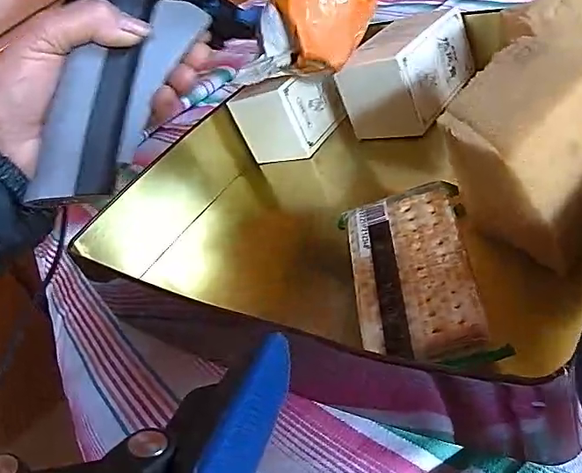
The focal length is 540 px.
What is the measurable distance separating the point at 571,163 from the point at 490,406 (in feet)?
0.300

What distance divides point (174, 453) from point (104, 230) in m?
0.255

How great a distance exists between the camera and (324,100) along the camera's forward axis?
1.198 ft

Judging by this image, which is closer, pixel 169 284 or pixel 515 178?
pixel 515 178

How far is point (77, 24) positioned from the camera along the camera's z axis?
0.222m

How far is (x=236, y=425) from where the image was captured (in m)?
0.087

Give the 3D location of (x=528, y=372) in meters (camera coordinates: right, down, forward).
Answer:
(0.085, 0.052, 0.181)

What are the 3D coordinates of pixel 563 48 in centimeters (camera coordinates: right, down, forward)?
(10.3, -7.3, 18.1)

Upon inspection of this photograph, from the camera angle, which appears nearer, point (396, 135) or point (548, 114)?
point (548, 114)

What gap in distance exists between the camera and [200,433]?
3.28 inches

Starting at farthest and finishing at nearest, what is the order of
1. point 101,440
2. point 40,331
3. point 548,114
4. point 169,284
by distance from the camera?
point 40,331 → point 169,284 → point 101,440 → point 548,114

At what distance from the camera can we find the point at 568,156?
169mm

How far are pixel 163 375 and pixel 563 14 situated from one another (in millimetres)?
268

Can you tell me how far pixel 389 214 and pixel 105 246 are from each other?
0.574 feet

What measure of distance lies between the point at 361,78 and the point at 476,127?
156 mm

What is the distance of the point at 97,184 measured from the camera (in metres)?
0.228

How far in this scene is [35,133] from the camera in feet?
0.768

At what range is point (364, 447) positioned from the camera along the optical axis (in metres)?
0.190

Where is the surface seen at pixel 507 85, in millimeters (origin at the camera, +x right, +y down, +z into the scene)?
(77, -55, 179)

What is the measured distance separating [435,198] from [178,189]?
18.3cm

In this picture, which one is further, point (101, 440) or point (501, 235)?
point (101, 440)

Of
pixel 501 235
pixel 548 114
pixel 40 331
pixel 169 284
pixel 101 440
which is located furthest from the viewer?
pixel 40 331

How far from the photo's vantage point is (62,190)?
8.73 inches
